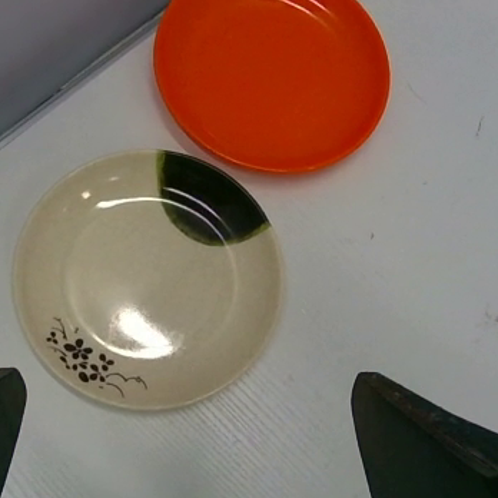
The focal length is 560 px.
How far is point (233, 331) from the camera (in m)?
0.323
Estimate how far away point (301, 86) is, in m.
0.360
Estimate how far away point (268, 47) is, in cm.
36.4
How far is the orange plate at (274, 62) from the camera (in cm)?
36.4
